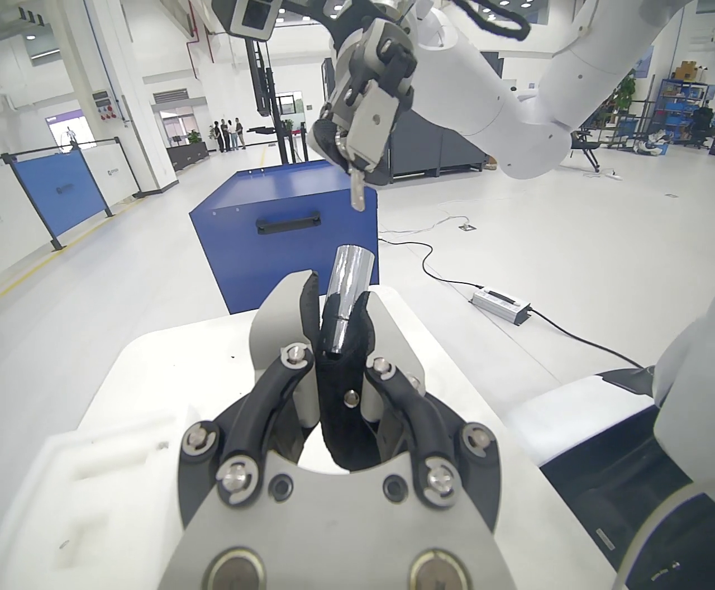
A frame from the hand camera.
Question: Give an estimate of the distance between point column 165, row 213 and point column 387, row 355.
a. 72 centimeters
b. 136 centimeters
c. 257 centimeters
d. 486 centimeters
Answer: d

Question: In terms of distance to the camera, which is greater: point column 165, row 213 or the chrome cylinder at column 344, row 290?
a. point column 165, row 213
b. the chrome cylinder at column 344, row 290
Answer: a

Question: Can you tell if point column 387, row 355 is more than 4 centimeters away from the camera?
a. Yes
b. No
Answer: a

